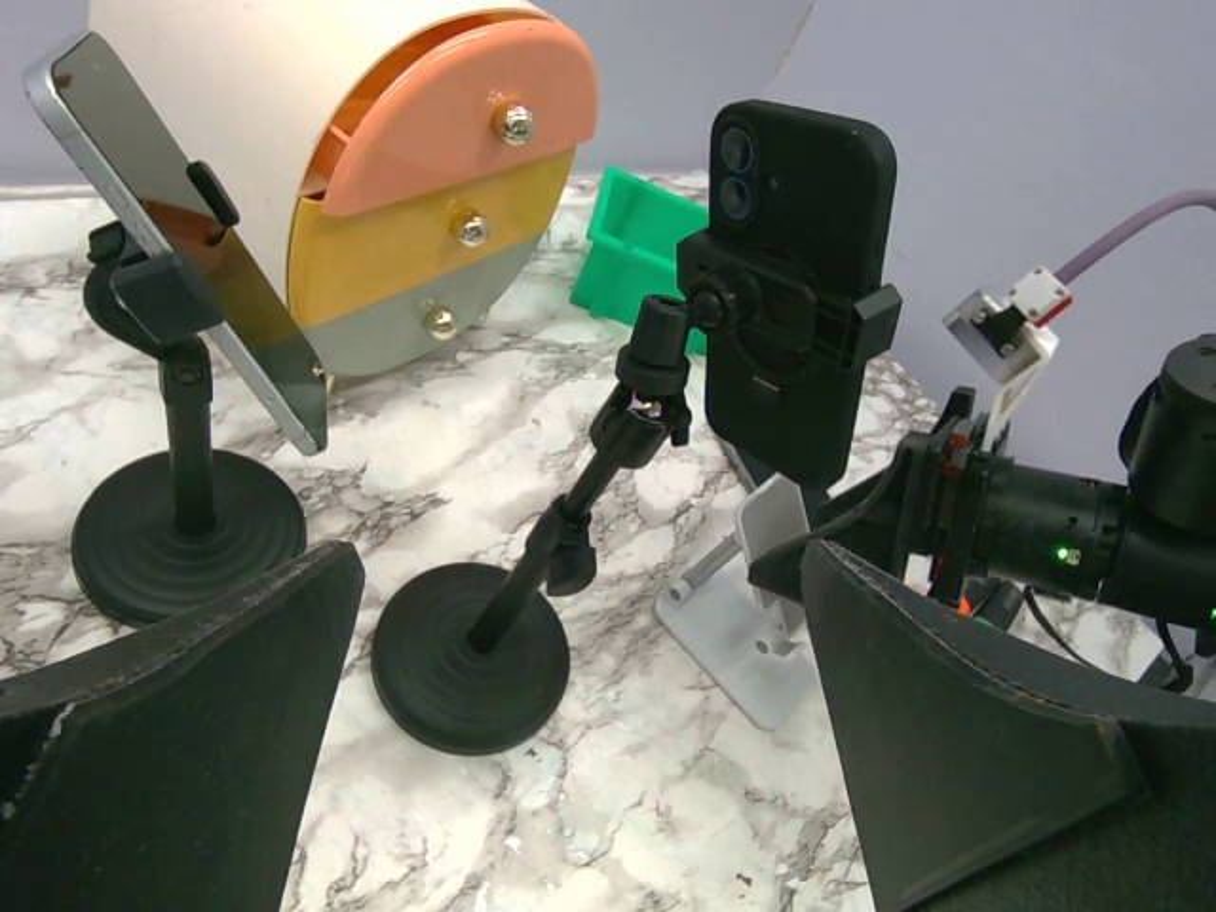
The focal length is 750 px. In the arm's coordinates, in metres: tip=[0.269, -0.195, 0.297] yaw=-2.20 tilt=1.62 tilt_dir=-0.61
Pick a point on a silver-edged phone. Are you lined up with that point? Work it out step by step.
Silver-edged phone: at (90, 103)
Spot straight below the gripper: (383, 891)
Offset right in the picture ≈ -0.147 m
Offset up in the picture ≈ 0.133 m
Picture right, in the arm's axes = (cos(yaw), sin(yaw)) = (cos(-2.20), sin(-2.20)) = (-0.589, -0.808)
Picture up, in the arm's axes = (-sin(yaw), cos(yaw)) = (0.808, -0.589)
Move = offset right × picture right + offset up × picture up = -0.147 × (-0.589, -0.808) + 0.133 × (0.808, -0.589) = (0.194, 0.040) m
New position = tip + move = (0.269, -0.195) + (0.194, 0.040) = (0.463, -0.155) m
Length of the move = √(0.194² + 0.040²) = 0.198 m
Lined up (within 0.02 m)? 0.198 ≥ 0.02, so no
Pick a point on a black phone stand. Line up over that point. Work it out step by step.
Black phone stand: at (192, 521)
Spot straight below the gripper: (383, 891)
Offset right in the picture ≈ -0.134 m
Offset up in the picture ≈ 0.151 m
Picture right, in the arm's axes = (cos(yaw), sin(yaw)) = (cos(-2.20), sin(-2.20)) = (-0.589, -0.808)
Picture up, in the arm's axes = (-sin(yaw), cos(yaw)) = (0.808, -0.589)
Move = offset right × picture right + offset up × picture up = -0.134 × (-0.589, -0.808) + 0.151 × (0.808, -0.589) = (0.201, 0.019) m
New position = tip + move = (0.269, -0.195) + (0.201, 0.019) = (0.470, -0.176) m
Length of the move = √(0.201² + 0.019²) = 0.202 m
Lined up to begin with (within 0.02 m)? 0.202 ≥ 0.02, so no
